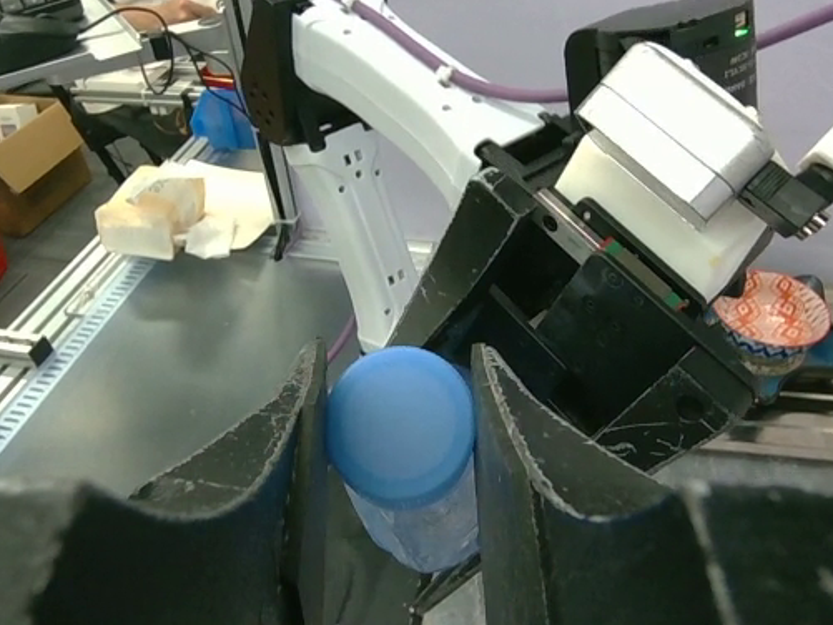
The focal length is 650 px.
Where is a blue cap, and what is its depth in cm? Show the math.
Location: (398, 406)
Edge pixels: (400, 348), (400, 507)
Span in the image = 507 - 348 = 159 px
Real span: about 3.0 cm
Depth = focal length * real span / span in the image = 650 * 3.0 / 159 = 12.3 cm
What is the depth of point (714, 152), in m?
0.148
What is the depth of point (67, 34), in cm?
54.5
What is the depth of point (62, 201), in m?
2.494
